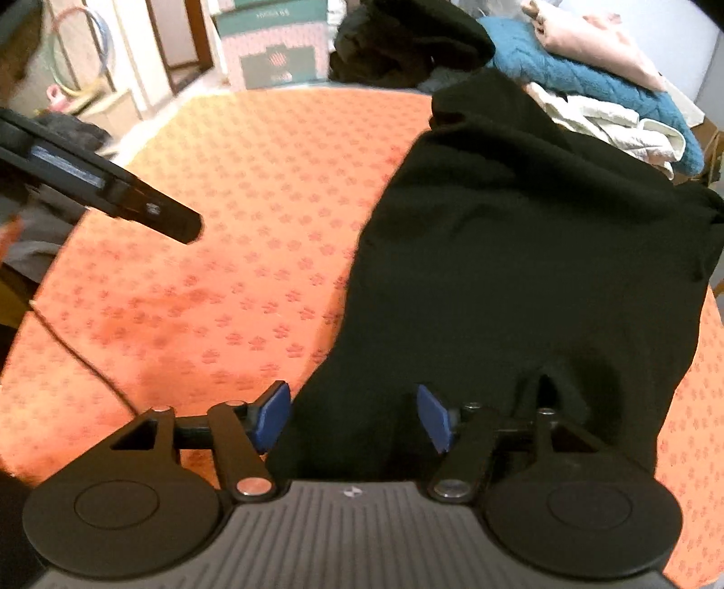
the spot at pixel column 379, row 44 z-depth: 14 in
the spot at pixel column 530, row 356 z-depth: 8 in
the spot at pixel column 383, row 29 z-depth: 13 in
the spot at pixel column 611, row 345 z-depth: 8 in
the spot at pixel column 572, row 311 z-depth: 8 in
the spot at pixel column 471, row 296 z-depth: 9 in
